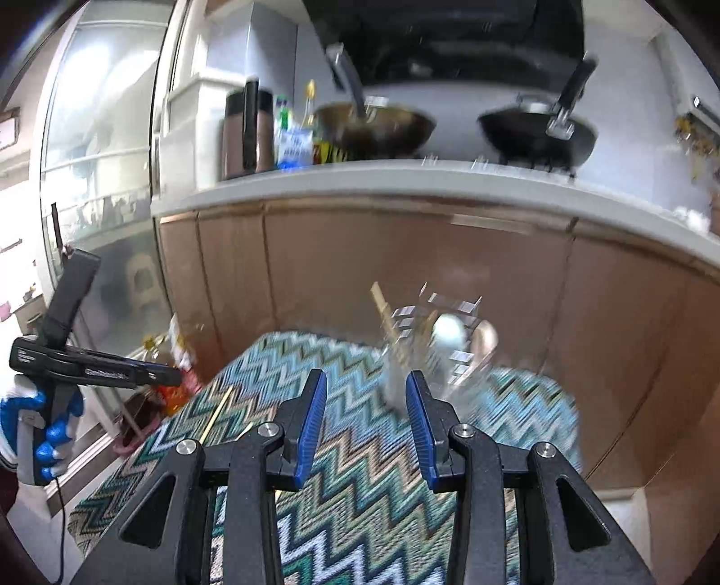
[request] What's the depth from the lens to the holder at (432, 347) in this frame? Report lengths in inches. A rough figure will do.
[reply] Around 13 inches
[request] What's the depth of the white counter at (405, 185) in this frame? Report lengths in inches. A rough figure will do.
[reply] Around 16 inches
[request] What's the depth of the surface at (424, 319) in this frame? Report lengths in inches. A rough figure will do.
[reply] Around 14 inches
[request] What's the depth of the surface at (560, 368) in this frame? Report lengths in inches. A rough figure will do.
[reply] Around 16 inches
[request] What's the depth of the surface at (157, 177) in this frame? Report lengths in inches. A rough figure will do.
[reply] Around 31 inches
